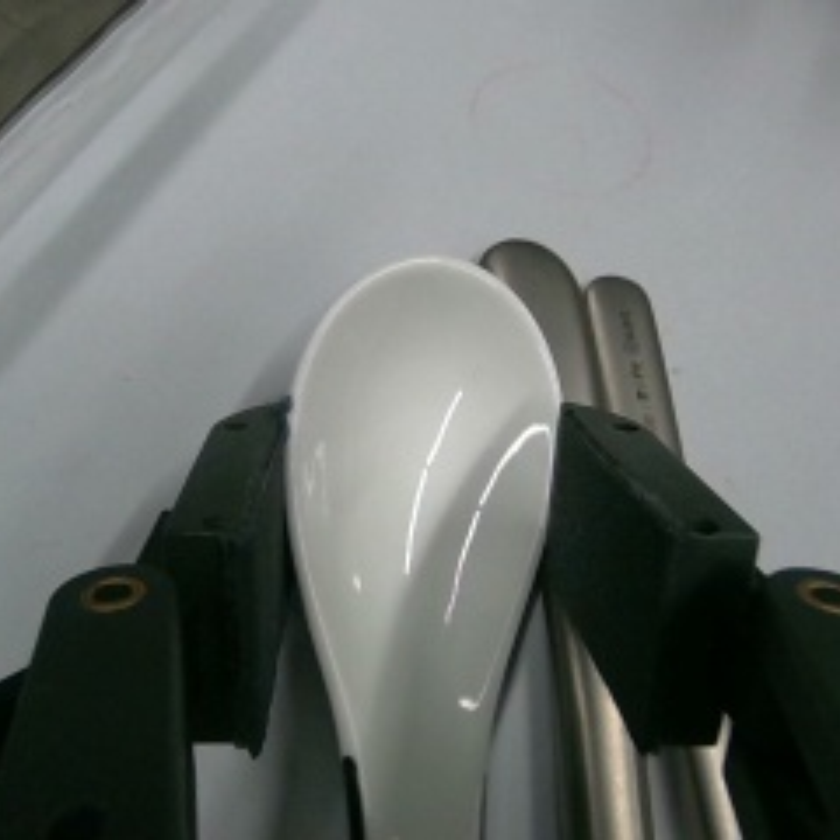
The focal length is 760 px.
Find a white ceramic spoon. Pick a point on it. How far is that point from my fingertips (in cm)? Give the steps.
Where the fingertips would meet: pixel (425, 463), depth ≈ 11.2 cm
White ceramic spoon: pixel (425, 379), depth ≈ 9.9 cm
Ahead = object depth - fingertip depth = 9.9 - 11.2 = -1.3 cm
Right of the fingertips ≈ -0.1 cm
Down from the fingertips ≈ -1.2 cm
Total distance = √(ahead² + right² + down²) = √((-1.3)² + (-0.1)² + (-1.2)²) = 1.8 cm
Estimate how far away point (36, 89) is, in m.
0.144
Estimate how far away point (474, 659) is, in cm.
9.1
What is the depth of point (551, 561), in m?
0.094
